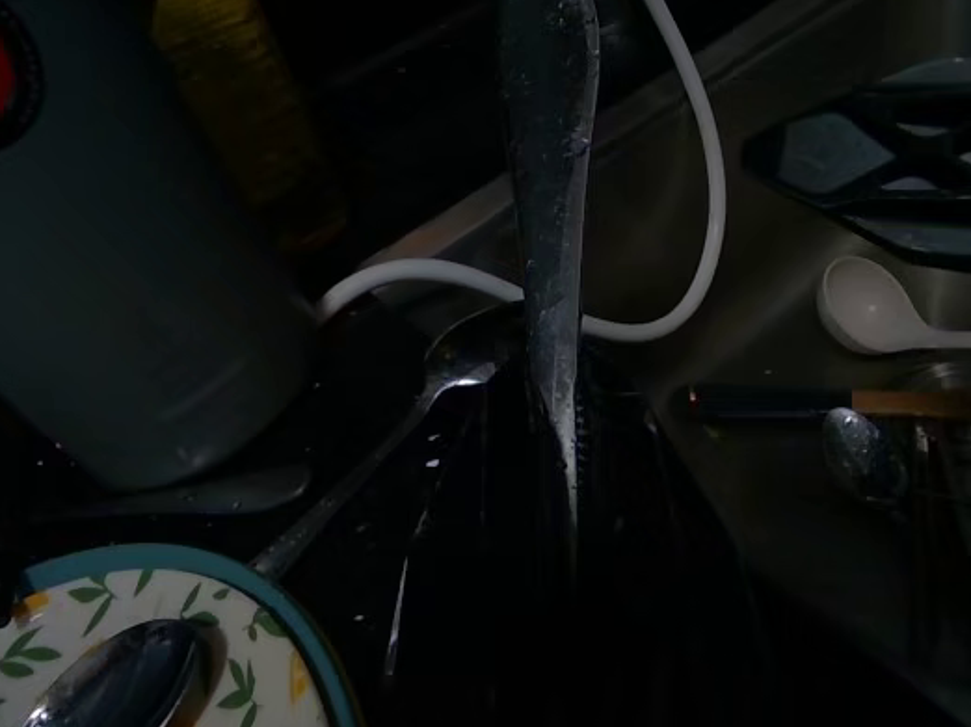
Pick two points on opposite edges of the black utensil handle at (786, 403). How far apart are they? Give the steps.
True size ≈ 10.0 cm
Endpoints: (691, 403), (849, 403)
Size in pixels = 849 - 691 = 158 px
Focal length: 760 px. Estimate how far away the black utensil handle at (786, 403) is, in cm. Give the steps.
Depth = focal length × true size / size in pixels = 760 × 10.0 / 158 = 48.1 cm
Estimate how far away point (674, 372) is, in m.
0.539
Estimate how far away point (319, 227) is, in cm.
40.9
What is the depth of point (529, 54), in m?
0.105
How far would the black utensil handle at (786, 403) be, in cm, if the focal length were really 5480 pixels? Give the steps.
Depth = focal length × true size / size in pixels = 5480 × 10.0 / 158 = 346.8 cm
